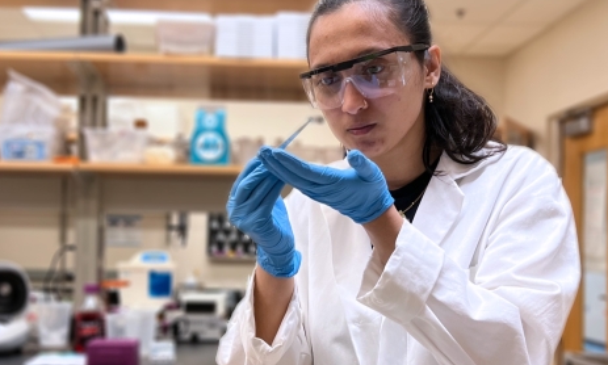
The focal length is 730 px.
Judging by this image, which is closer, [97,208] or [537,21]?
[97,208]

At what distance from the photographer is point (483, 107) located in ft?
3.46

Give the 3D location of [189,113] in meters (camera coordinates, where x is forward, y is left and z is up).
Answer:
(5.33, 0.82, 0.49)

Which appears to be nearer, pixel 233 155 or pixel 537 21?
pixel 233 155

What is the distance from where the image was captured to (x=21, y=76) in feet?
8.68

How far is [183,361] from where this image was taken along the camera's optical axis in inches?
86.3

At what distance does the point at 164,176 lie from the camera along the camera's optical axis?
2809 mm

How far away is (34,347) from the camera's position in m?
2.50

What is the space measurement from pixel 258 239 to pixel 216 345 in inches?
69.1

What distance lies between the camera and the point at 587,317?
4265 mm

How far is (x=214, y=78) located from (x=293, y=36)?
38 centimetres

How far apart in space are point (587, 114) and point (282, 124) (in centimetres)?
210

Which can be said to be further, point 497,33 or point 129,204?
point 497,33

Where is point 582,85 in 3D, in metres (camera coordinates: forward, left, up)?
(4.11, -1.57, 0.54)

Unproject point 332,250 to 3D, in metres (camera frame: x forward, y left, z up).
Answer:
(1.02, -0.04, -0.09)

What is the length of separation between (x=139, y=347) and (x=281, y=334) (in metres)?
1.39

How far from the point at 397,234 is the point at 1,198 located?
7.77ft

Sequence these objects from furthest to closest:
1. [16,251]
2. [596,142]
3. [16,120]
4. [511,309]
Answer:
[16,251] > [596,142] > [16,120] > [511,309]

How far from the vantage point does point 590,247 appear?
14.0 ft

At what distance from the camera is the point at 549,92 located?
4.57 m

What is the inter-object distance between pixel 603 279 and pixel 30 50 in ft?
10.5

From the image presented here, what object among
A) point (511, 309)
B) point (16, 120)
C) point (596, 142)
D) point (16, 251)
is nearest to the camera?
point (511, 309)

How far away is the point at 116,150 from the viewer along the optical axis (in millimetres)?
2604
